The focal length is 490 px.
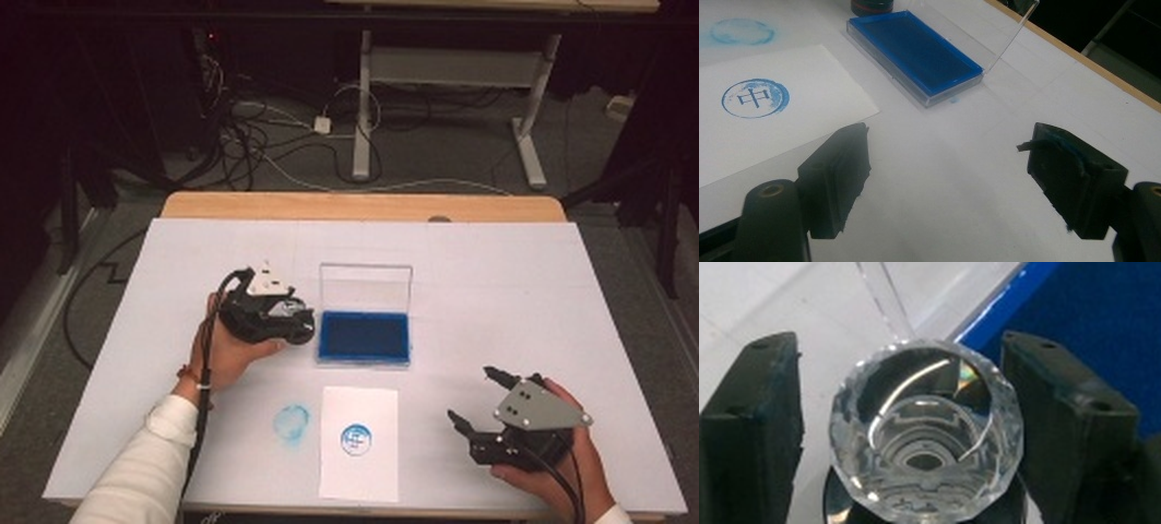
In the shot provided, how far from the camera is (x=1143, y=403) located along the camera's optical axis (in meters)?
0.150

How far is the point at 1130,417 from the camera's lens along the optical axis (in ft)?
0.266

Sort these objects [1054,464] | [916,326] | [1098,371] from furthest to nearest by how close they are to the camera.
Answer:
[916,326] > [1098,371] > [1054,464]

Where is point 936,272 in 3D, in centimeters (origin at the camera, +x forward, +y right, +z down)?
(19.7, 0.2, -4.8)

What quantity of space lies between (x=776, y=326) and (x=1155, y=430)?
0.437 ft

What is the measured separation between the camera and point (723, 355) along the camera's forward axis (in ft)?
0.580

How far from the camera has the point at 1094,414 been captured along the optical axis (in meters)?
0.081

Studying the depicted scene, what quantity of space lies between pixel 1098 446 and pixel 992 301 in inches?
3.68

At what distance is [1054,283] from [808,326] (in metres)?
0.089

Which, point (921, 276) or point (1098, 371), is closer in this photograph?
point (1098, 371)

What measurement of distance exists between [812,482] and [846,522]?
39 millimetres

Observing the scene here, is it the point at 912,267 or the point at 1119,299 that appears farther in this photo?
the point at 912,267

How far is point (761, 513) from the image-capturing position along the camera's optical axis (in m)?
0.081

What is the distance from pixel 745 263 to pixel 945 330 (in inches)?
3.60

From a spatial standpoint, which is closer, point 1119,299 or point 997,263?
point 1119,299

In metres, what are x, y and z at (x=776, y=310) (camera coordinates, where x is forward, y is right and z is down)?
(0.188, -0.060, -0.032)

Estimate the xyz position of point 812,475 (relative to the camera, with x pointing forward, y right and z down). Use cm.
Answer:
(15.3, -3.8, 2.6)

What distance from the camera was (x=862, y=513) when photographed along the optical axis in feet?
0.384

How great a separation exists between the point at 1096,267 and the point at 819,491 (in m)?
0.120

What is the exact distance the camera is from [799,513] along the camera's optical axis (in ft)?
0.481

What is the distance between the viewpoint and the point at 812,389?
0.555 ft

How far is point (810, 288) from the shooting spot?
0.194m

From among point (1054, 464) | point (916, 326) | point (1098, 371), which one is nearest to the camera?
point (1054, 464)
